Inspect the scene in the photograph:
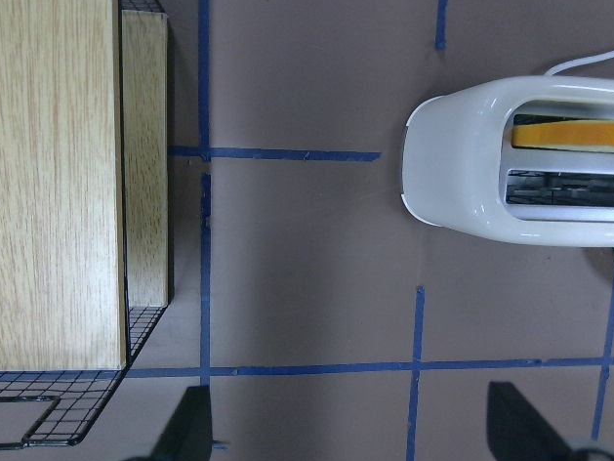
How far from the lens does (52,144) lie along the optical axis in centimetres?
28.5

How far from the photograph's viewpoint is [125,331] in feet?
1.019

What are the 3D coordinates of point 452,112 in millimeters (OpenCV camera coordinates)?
(121, -98, 374)

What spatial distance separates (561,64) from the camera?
19.15 inches

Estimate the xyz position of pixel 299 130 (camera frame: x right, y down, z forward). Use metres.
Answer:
(-0.008, -0.104, 0.470)

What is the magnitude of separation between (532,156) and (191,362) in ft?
1.281

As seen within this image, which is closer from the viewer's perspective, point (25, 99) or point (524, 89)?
point (25, 99)

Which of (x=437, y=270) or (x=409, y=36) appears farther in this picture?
(x=437, y=270)

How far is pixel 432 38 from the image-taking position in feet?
1.548

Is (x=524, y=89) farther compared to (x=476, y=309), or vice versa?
(x=476, y=309)

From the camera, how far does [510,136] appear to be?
0.338m

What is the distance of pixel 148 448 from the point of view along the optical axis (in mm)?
503

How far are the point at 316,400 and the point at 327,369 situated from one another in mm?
39

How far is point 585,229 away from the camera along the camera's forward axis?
0.348 metres

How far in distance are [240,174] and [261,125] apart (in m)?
0.055

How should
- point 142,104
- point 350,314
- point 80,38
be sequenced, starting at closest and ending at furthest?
1. point 80,38
2. point 142,104
3. point 350,314

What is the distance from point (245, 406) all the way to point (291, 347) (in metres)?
0.086

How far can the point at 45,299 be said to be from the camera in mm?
298

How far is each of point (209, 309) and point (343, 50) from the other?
30.6 cm

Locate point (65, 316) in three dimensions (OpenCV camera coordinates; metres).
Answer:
(-0.160, 0.057, 0.301)

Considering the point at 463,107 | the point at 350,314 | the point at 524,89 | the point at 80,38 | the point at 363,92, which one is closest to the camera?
the point at 80,38

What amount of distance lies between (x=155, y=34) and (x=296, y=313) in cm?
31.7

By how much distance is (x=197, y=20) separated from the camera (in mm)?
444
